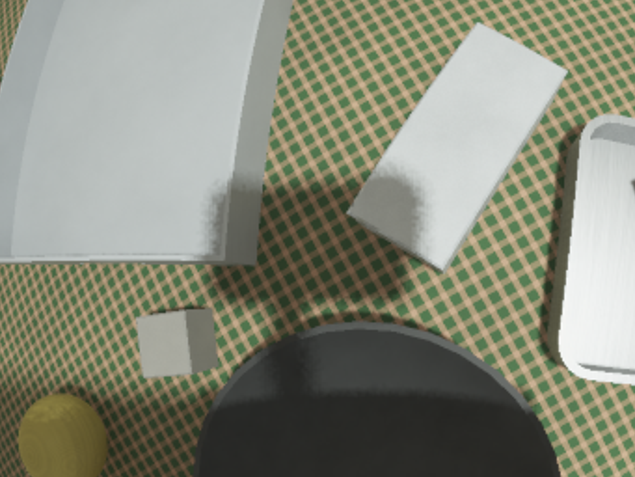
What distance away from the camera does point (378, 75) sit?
0.249m

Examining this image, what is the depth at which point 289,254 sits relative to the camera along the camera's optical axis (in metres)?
0.249

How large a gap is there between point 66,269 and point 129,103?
10.7 cm

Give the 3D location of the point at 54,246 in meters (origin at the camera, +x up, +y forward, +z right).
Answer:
(0.002, 0.293, -0.173)

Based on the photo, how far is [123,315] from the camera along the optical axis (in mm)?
275

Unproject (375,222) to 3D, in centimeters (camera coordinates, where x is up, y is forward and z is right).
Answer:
(0.6, 19.8, 2.3)

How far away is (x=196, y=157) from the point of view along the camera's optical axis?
0.269 metres

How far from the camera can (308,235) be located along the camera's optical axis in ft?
0.813

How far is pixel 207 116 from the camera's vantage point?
0.270 metres

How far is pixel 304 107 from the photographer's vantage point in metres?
0.258

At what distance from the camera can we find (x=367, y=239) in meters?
0.239
